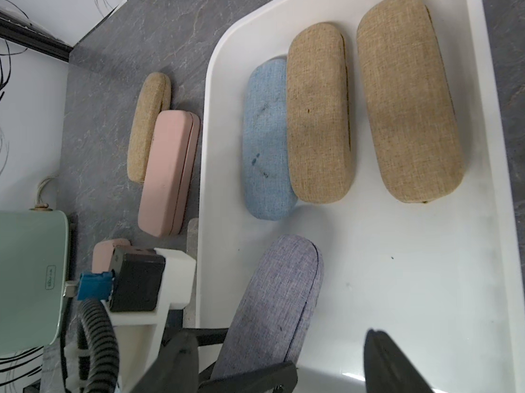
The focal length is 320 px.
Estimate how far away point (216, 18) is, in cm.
45.8
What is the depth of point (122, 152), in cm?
56.4
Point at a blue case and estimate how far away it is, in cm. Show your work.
Pixel: (271, 198)
Endpoints: (259, 66), (271, 220)
Apparent span = √((271 − 259)² + (220 − 66)²) = 154 px
Real span ≈ 15.4 cm
Distance from the camera = focal length × real span / apparent span = 320 × 15.4 / 154 = 32.0 cm
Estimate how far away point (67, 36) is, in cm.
80.2
